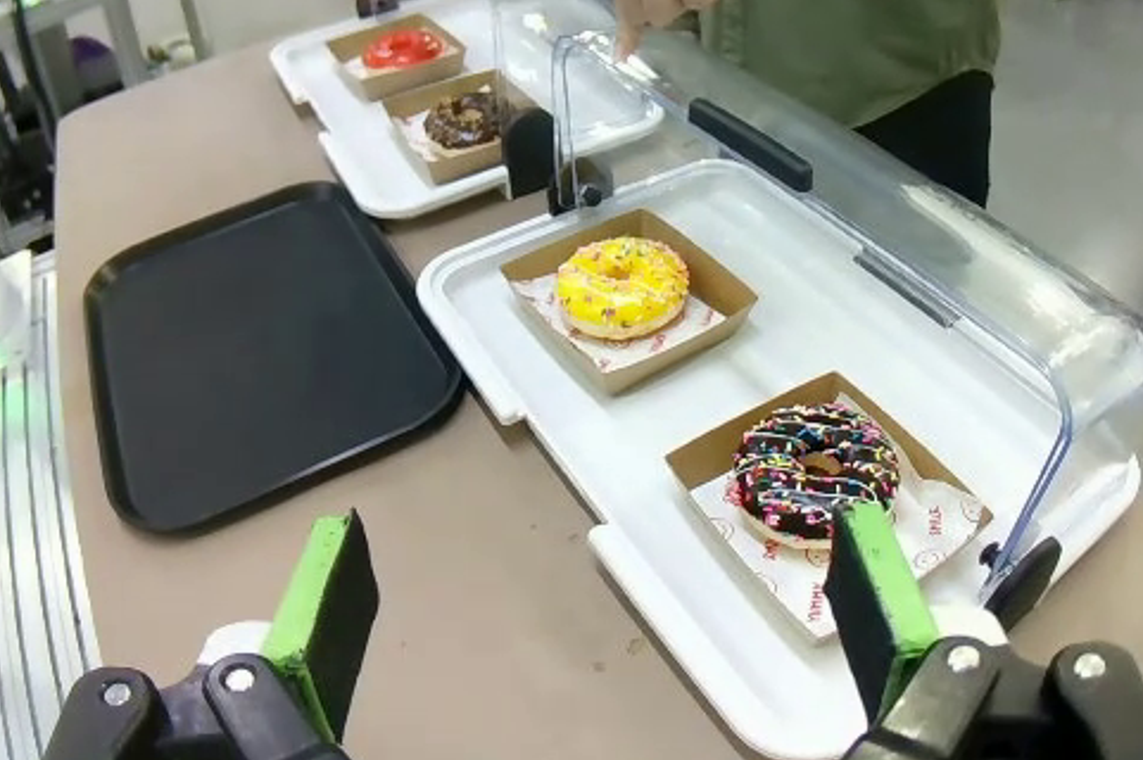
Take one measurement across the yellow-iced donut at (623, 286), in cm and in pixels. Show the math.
True size ≈ 9.3 cm
Edge pixels: (557, 289), (687, 289)
Size in the image = 687 - 557 = 130 px
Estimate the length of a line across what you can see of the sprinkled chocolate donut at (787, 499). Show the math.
True size ≈ 8.6 cm
Edge pixels: (745, 512), (881, 429)
Size in the image = √((881 - 745)² + (512 - 429)²) = 159 px
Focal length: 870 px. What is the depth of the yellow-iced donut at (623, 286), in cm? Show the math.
Depth = focal length · true size / size in the image = 870 · 9.3 / 130 = 62.2 cm
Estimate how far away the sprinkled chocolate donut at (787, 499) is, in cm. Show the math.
Depth = focal length · true size / size in the image = 870 · 8.6 / 159 = 47.1 cm
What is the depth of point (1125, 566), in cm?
41.7
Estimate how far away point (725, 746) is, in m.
0.36
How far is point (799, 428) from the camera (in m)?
0.47
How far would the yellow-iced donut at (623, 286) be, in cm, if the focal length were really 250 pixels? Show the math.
Depth = focal length · true size / size in the image = 250 · 9.3 / 130 = 17.9 cm
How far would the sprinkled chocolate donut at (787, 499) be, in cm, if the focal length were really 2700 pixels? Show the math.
Depth = focal length · true size / size in the image = 2700 · 8.6 / 159 = 146.0 cm
